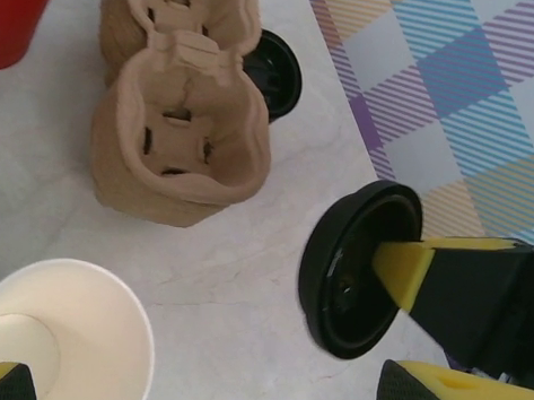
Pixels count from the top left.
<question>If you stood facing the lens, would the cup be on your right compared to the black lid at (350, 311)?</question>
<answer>yes</answer>
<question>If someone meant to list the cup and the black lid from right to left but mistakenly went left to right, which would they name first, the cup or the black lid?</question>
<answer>the cup</answer>
